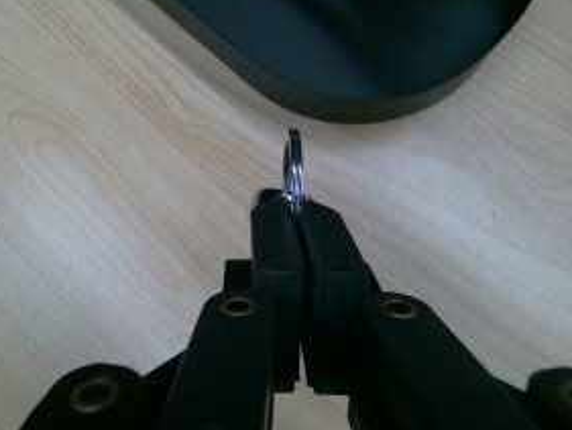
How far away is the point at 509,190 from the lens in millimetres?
211

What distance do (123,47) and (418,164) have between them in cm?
15.7

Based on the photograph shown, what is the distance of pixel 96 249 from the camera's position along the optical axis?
205 millimetres

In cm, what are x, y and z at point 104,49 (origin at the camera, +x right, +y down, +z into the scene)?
(-9.2, -8.4, 22.0)

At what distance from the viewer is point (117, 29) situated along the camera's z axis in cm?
22.2

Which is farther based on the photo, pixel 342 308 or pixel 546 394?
pixel 342 308

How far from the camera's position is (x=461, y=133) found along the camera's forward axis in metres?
0.21

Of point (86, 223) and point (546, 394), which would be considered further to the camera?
point (86, 223)

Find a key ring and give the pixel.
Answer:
(292, 168)

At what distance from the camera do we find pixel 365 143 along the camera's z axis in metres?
0.21

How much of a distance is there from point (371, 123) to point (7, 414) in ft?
0.71

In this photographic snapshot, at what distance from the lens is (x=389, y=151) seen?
0.699 feet

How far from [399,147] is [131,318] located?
0.15 meters

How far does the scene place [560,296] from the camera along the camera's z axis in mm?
203

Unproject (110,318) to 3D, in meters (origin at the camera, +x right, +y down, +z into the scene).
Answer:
(-0.082, 0.048, 0.200)

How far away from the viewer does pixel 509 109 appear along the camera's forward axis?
21.7 centimetres

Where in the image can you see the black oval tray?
[355, 90]

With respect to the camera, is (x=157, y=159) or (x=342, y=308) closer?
(x=342, y=308)

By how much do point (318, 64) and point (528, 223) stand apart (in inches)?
4.82
